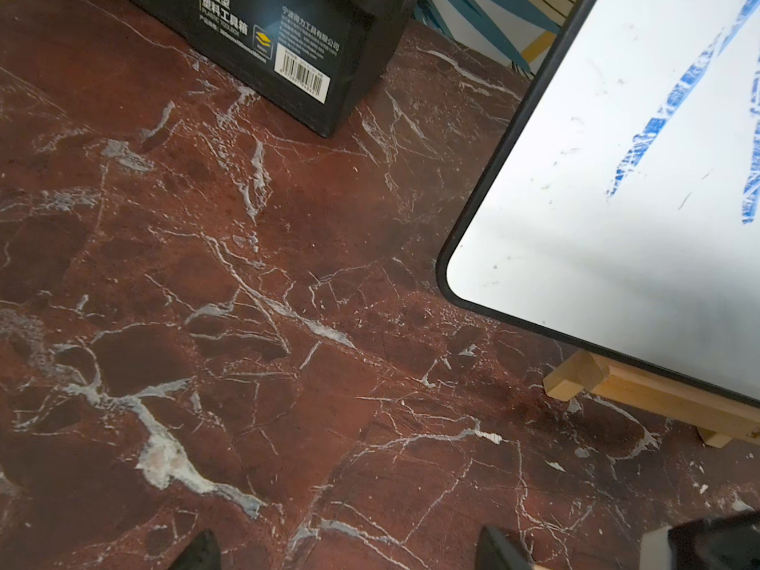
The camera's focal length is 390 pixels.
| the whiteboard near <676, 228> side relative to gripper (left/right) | right |
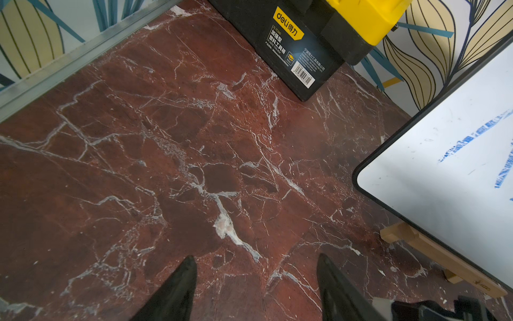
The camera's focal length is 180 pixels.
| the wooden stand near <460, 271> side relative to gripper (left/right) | right |
